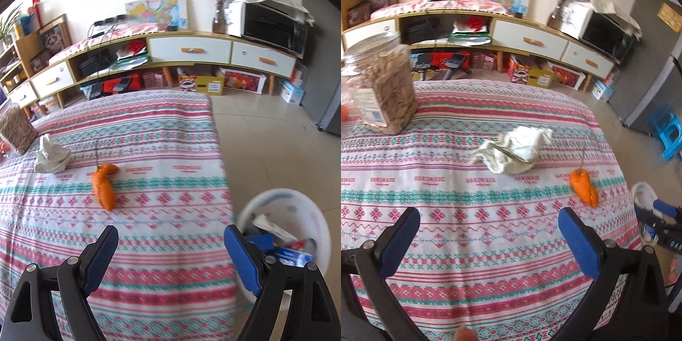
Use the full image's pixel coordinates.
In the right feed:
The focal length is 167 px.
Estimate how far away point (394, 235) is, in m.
0.071
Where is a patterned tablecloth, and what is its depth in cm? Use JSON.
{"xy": [447, 197], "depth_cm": 20.3}
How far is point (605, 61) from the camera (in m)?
0.834
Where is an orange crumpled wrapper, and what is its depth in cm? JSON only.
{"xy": [584, 188], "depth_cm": 22.8}
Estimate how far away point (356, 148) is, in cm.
21.0
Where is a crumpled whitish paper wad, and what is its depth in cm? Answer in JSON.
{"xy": [514, 149], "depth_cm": 21.0}
